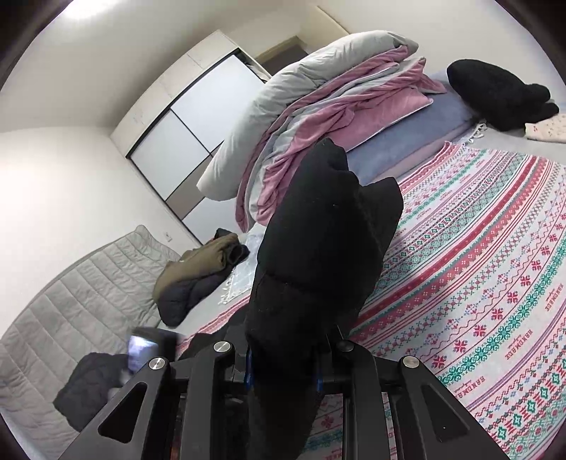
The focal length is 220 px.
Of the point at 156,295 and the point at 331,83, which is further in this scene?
the point at 156,295

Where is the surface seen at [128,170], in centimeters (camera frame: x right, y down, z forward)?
(-167.4, -83.7, 178.9)

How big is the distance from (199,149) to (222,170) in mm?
1570

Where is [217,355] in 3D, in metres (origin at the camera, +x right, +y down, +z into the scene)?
(-0.026, 0.042, 0.075)

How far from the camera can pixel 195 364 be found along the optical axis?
68 millimetres

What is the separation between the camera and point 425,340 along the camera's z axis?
0.19m

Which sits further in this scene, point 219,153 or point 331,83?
point 219,153

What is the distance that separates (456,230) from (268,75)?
2.19 meters

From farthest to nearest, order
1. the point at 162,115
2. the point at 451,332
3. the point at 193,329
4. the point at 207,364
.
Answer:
the point at 162,115 → the point at 193,329 → the point at 451,332 → the point at 207,364

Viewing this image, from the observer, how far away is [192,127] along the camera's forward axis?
178.3cm

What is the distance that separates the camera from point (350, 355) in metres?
0.07

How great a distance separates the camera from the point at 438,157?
1.504ft

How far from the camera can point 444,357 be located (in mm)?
159

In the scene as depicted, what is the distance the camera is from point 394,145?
0.50 m

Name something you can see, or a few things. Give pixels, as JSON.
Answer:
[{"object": "patterned bedspread", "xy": [478, 283]}, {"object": "quilted grey headboard", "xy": [71, 301]}]

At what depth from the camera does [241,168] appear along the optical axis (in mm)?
641

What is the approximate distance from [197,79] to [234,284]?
2.12 m

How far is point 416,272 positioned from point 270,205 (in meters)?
0.45
